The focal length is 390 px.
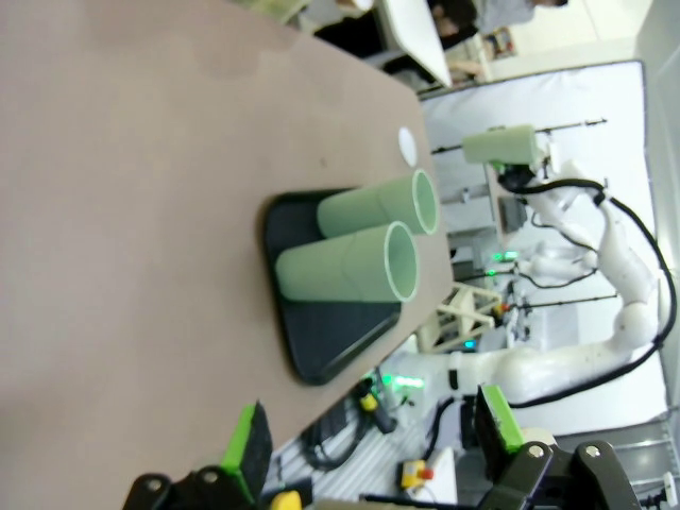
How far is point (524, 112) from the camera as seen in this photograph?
250.6 cm

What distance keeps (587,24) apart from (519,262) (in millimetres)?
3399

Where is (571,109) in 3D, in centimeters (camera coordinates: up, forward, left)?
(114.1, 241.1, -172.5)

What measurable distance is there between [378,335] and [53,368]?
1.709 feet

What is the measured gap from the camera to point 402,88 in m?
0.947

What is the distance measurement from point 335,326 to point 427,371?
51.7 cm

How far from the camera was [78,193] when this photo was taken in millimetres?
273

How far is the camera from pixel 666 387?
2467 mm

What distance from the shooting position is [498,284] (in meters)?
2.376

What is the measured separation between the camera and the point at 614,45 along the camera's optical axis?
98.63 inches

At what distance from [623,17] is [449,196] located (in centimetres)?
346.4

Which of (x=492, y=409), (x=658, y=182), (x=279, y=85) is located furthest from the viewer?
(x=658, y=182)

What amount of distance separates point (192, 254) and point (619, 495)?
0.388m

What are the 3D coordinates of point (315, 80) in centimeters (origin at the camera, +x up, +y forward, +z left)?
(30.3, 60.1, 4.5)

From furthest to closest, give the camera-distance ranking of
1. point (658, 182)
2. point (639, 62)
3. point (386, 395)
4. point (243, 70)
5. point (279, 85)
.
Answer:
1. point (658, 182)
2. point (639, 62)
3. point (386, 395)
4. point (279, 85)
5. point (243, 70)

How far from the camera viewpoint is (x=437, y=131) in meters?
2.828

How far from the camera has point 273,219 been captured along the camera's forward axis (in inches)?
19.14

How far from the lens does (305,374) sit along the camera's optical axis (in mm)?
496

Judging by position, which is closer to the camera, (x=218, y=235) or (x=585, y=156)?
(x=218, y=235)

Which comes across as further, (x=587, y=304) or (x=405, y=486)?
(x=587, y=304)

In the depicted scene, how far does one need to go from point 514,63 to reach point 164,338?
357.4cm

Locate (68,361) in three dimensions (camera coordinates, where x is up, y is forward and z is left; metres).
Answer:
(-0.081, 0.251, 0.221)

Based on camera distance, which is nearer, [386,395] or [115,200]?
[115,200]
